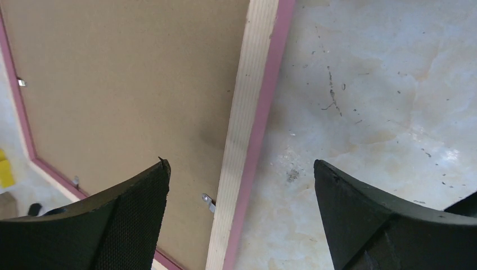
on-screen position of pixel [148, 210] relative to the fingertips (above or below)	below
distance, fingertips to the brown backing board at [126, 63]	157 millimeters
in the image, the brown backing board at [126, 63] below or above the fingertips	above
